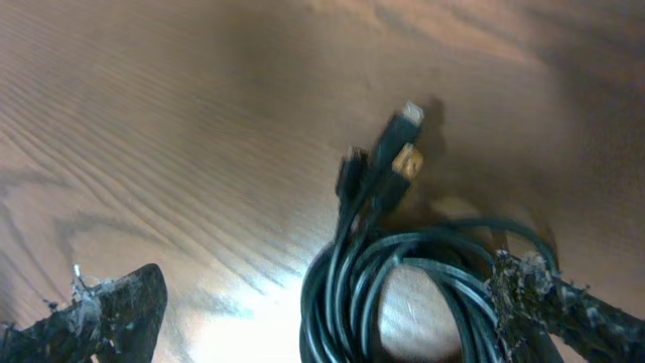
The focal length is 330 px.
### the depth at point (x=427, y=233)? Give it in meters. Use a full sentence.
In camera coordinates, point (x=427, y=233) has a depth of 0.168 meters.

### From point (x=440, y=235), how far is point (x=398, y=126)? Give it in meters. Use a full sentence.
In the real scene, point (x=440, y=235) and point (x=398, y=126) are separated by 0.062 meters, point to point.

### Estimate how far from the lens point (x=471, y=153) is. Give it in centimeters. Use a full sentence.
Measured from the camera, point (x=471, y=153) is 17.6 centimeters away.

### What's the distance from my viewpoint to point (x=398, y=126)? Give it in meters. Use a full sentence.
In this image, the depth of point (x=398, y=126) is roughly 0.180 meters.

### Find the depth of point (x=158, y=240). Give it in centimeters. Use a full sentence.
Measured from the camera, point (x=158, y=240) is 22.5 centimeters away.

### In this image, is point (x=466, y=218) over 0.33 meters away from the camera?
No.

